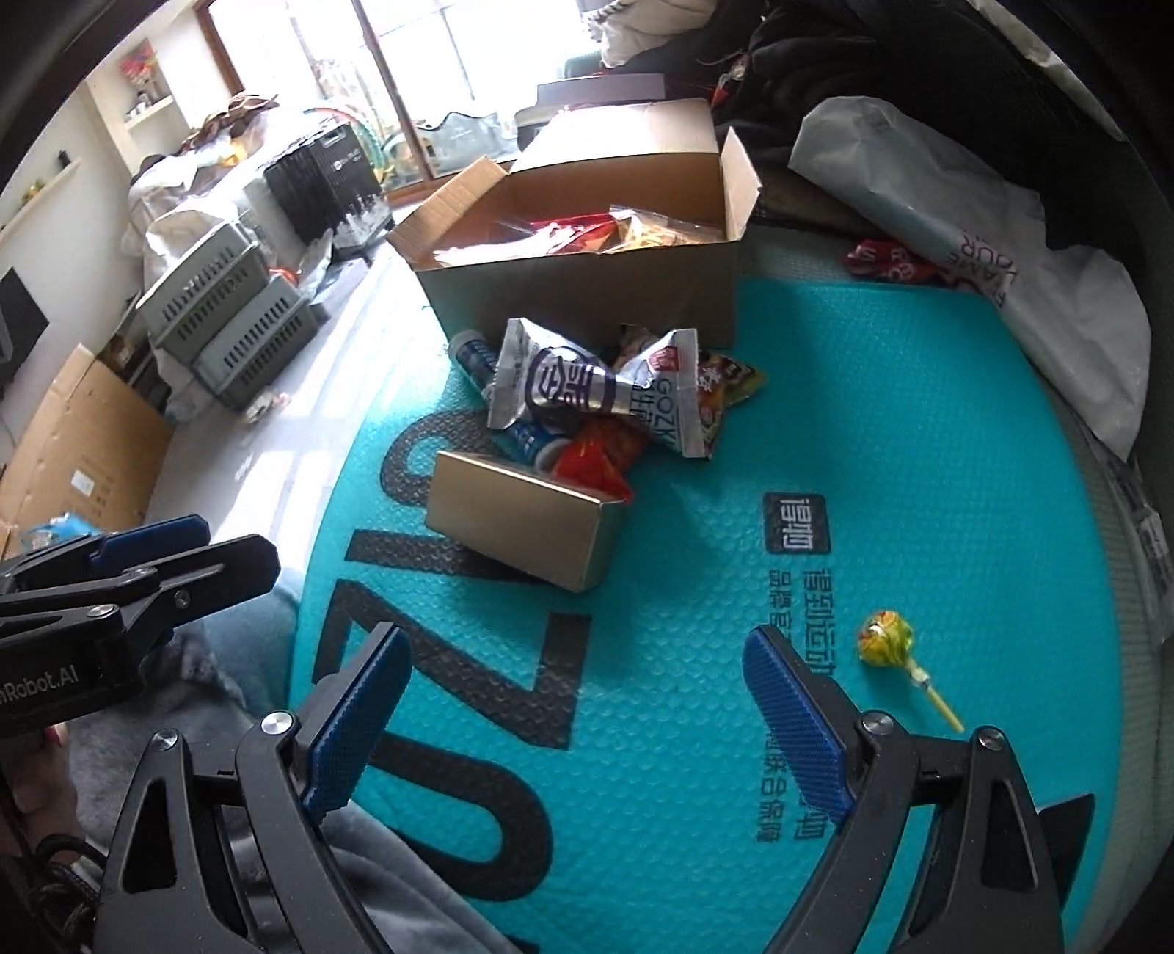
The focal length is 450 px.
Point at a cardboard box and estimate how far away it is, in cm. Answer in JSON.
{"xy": [548, 528], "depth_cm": 20.7}
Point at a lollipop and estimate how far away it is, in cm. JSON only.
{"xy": [886, 637], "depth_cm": 16.2}
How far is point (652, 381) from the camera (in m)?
0.21
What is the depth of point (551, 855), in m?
0.16
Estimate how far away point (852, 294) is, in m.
0.31
